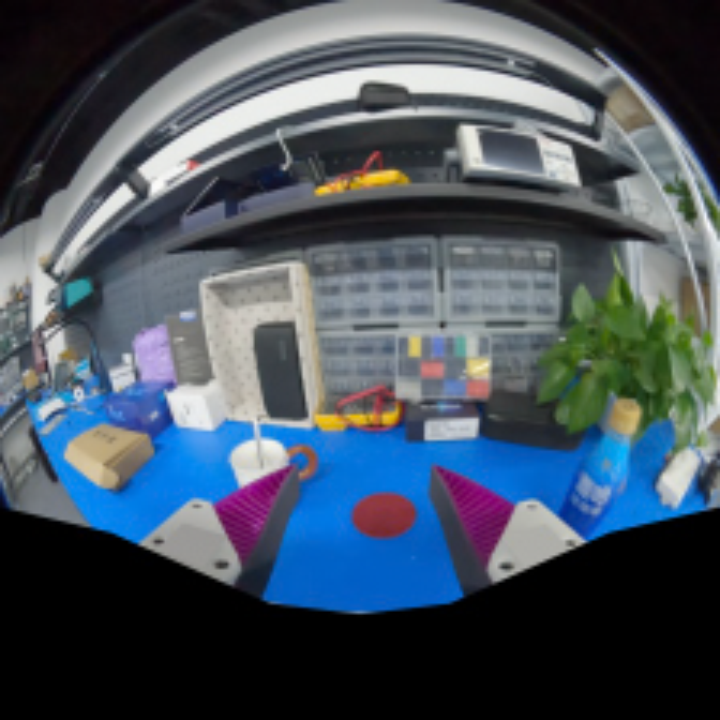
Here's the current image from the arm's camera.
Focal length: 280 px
Report the depth value at the surface at column 168, row 332. Give it in mm. Roughly is fine. -> 610 mm
How far off is the blue table @ column 355, row 554 from whoever took this picture? Give it in mm. Roughly is fine. -> 287 mm
What's the straight distance from the surface at column 519, row 184 over to the surface at column 332, row 525? Give it in mm. Roughly is fine. -> 601 mm
Tell me the distance from the camera to the surface at column 519, row 184. Give it in mm. Roughly is fine. -> 342 mm
The surface at column 361, row 348 is further than the surface at column 159, row 490 by how much? Give it in mm. Roughly is fine. -> 249 mm
